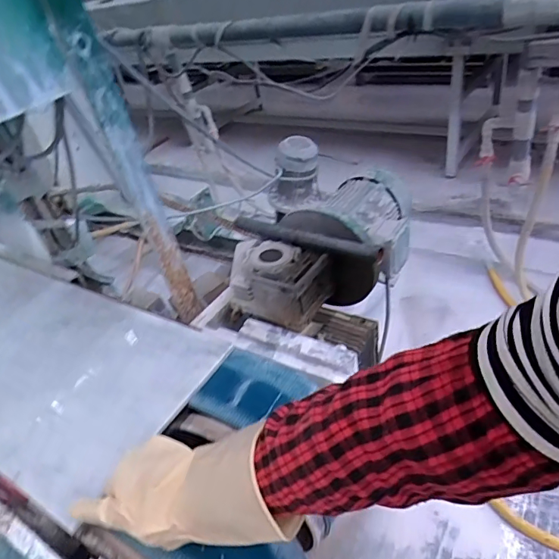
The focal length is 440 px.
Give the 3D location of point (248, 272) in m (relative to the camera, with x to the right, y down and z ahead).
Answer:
(-0.051, -0.012, 0.721)

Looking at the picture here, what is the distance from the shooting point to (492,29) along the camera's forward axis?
1505 millimetres

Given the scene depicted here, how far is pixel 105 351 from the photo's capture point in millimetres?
719

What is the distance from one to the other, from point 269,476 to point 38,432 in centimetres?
42.2

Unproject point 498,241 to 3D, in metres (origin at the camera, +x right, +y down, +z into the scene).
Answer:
(1.211, -0.212, 2.464)

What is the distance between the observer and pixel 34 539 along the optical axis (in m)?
0.533

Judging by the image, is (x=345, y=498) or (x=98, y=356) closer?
(x=345, y=498)

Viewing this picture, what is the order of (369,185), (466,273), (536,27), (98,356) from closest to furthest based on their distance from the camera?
1. (98,356)
2. (369,185)
3. (536,27)
4. (466,273)

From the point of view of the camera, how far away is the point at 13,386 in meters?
0.684

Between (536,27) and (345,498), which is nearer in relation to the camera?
(345,498)

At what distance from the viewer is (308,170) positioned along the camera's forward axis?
5.993 feet

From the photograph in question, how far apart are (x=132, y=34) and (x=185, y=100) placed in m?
0.512

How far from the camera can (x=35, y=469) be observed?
1.808 feet

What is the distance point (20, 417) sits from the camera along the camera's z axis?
0.633m

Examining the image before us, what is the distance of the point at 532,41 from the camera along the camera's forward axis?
1.351 m

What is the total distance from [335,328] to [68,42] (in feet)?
1.865

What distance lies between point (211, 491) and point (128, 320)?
453 mm

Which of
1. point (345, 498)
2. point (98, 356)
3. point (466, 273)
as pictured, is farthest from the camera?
point (466, 273)

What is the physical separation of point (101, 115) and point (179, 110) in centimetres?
199.3

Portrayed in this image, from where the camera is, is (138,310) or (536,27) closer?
(138,310)

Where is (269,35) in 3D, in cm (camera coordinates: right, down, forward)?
(-4.6, -109.2, 199.5)

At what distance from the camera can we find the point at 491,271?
209.8 centimetres

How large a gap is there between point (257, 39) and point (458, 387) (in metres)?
2.201
